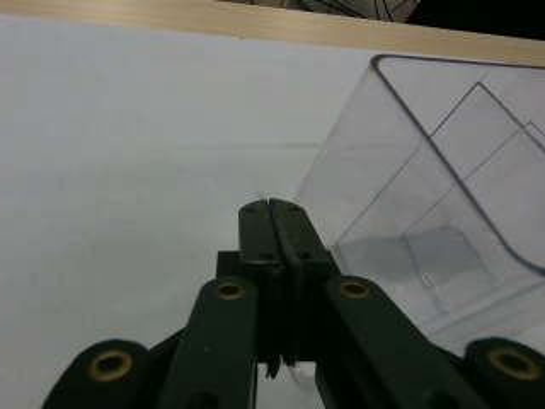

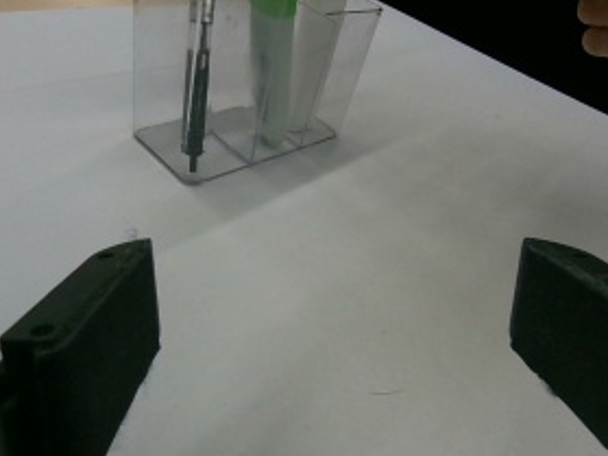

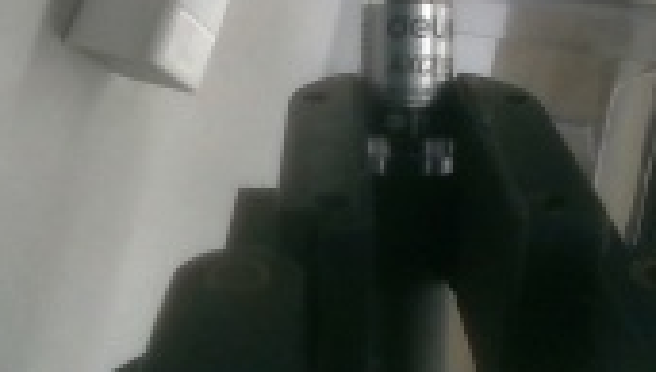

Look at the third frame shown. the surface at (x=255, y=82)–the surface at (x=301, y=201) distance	150 mm.
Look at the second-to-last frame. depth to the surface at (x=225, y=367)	175 mm.
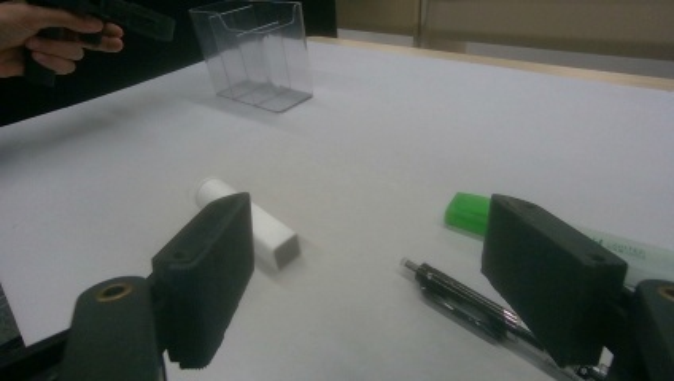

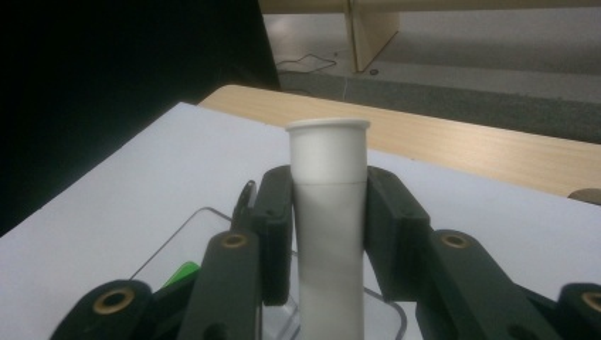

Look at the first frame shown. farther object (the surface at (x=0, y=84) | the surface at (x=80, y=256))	The surface at (x=0, y=84).
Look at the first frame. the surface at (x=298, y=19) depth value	371 mm.
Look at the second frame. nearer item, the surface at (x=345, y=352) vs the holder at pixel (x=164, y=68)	The surface at (x=345, y=352).
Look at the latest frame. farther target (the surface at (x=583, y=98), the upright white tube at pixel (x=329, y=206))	The surface at (x=583, y=98).
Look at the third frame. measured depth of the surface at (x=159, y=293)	202 mm.
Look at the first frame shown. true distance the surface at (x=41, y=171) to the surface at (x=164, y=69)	107 mm.
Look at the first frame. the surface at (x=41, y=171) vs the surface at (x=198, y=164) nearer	The surface at (x=41, y=171).
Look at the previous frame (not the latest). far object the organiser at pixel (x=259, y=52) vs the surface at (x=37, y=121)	The surface at (x=37, y=121).
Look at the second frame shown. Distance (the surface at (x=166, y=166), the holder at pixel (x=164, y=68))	54 mm.
